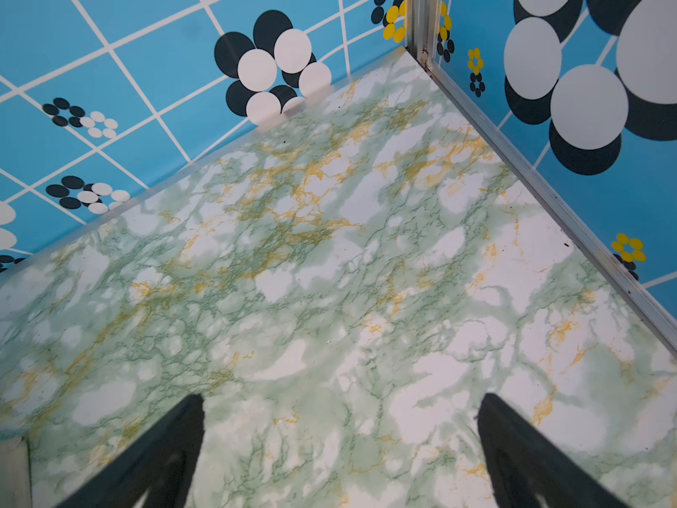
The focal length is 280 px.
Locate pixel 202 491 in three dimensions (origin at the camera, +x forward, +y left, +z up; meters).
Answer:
(0.280, 0.134, -0.217)

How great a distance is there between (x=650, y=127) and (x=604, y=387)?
21.1 cm

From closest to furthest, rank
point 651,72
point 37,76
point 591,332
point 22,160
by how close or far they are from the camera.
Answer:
point 651,72, point 591,332, point 37,76, point 22,160

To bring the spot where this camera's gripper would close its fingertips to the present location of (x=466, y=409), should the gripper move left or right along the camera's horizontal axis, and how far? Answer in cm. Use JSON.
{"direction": "right", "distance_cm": 11.9}

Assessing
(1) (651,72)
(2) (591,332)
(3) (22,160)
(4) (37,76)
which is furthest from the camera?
(3) (22,160)

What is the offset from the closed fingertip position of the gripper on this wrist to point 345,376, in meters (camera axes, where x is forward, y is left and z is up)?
(0.197, -0.009, -0.068)

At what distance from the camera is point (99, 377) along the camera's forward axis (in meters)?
0.34

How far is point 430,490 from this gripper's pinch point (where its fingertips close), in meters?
0.23

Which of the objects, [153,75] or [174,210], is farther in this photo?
[174,210]

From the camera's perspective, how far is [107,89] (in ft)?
1.10

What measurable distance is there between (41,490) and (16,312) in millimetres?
229

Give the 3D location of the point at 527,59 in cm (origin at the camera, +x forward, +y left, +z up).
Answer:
(31.8, -21.0, 20.4)

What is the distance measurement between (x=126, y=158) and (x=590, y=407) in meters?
0.61

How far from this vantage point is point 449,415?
0.27 m

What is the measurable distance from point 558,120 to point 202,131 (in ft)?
1.52

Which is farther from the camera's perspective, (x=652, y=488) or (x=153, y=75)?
(x=153, y=75)

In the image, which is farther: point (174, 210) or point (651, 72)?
point (174, 210)

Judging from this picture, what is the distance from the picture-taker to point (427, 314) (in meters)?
0.30

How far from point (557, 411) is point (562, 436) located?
1.8cm

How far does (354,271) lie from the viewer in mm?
327

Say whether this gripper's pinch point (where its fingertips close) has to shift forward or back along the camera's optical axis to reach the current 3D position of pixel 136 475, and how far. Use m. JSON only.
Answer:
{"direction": "back", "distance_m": 0.025}

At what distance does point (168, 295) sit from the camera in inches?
14.12

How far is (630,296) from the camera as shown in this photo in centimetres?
29.7

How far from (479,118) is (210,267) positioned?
415mm

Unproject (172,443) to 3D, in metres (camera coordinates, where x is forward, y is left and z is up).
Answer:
(0.080, 0.047, -0.050)

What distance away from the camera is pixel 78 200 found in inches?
16.70

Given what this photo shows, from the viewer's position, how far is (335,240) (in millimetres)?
344
